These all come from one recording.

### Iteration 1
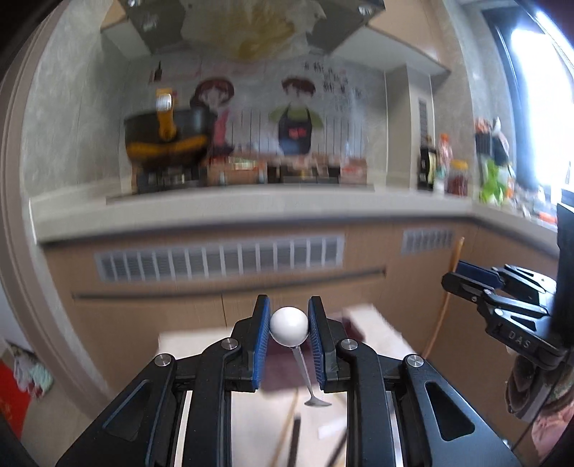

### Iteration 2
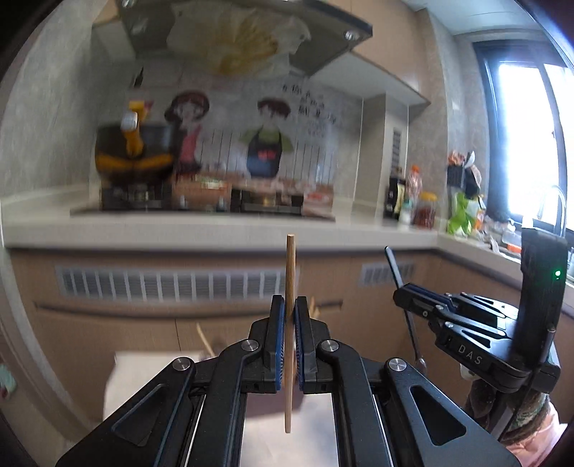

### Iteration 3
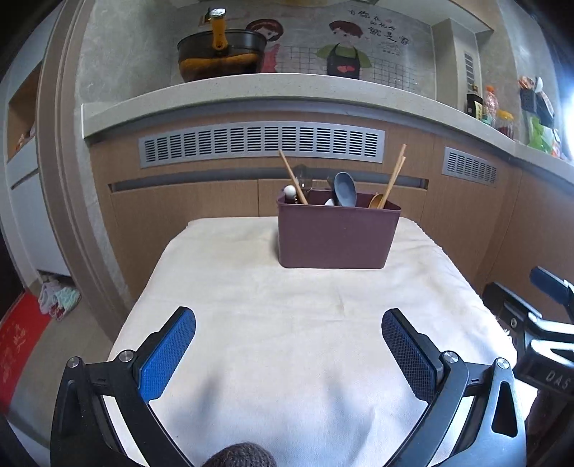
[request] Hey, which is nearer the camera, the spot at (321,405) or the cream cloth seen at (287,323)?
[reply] the spot at (321,405)
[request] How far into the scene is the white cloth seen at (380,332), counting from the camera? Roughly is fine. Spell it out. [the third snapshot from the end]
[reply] eighteen inches
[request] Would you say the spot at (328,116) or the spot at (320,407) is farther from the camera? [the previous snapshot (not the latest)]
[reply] the spot at (328,116)
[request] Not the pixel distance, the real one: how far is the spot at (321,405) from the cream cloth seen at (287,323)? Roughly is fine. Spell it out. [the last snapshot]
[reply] four inches
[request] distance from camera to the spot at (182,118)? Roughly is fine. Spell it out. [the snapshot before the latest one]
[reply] thirty inches
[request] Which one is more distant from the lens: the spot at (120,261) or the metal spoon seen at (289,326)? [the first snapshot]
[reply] the spot at (120,261)
